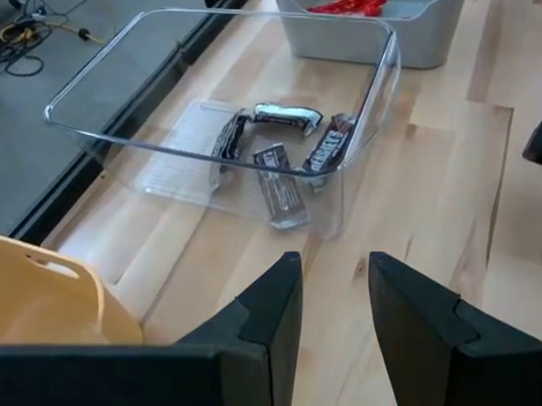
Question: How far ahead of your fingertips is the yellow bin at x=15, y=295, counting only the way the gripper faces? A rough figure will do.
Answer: 0.14m more.

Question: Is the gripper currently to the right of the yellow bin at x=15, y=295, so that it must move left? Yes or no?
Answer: yes

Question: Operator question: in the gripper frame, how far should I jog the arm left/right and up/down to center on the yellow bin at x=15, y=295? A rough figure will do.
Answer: Shift 0.23m left and 0.11m down.

